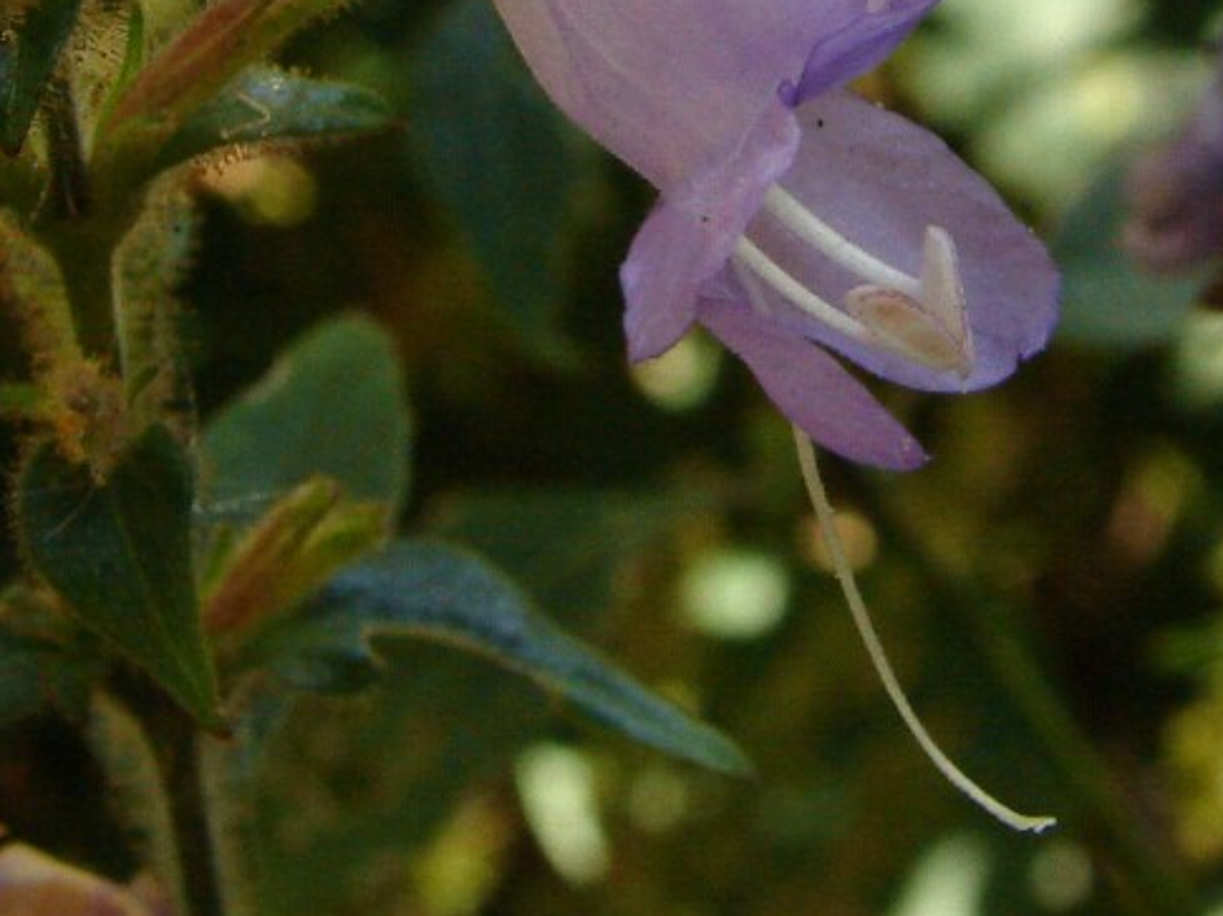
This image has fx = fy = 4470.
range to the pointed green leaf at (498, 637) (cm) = 18
